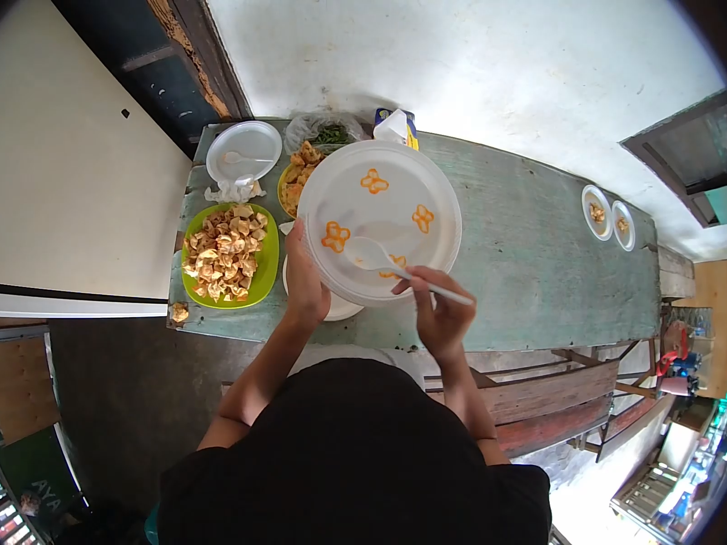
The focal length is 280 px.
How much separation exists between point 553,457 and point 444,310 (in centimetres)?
221.8

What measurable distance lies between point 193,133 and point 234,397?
0.824m

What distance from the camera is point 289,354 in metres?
0.327

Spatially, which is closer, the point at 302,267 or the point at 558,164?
the point at 302,267

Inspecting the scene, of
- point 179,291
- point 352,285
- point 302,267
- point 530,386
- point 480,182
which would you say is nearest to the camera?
point 302,267

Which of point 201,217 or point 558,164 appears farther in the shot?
point 558,164

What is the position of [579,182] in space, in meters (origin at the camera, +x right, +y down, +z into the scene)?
(0.787, -0.328, 0.744)

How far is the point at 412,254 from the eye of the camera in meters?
0.362

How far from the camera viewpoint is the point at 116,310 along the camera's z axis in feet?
1.702

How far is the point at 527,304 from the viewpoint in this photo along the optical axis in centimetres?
69.0

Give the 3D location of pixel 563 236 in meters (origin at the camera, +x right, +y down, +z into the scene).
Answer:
(0.656, -0.121, 0.735)

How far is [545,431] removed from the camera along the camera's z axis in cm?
89.1

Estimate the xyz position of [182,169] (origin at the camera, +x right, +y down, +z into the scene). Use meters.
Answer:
(-0.563, -0.333, 0.701)

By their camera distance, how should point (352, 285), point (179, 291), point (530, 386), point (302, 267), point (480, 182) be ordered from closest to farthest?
point (302, 267) → point (352, 285) → point (179, 291) → point (480, 182) → point (530, 386)

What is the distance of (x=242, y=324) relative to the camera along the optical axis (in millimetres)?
611

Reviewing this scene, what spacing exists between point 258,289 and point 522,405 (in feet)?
3.454

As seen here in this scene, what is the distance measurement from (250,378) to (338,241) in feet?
0.683

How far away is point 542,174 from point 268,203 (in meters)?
0.853

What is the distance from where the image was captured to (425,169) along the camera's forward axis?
1.114 ft

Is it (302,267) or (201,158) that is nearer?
(302,267)

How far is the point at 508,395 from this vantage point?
900 millimetres

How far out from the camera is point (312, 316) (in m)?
0.307

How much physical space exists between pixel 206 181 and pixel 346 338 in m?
0.538
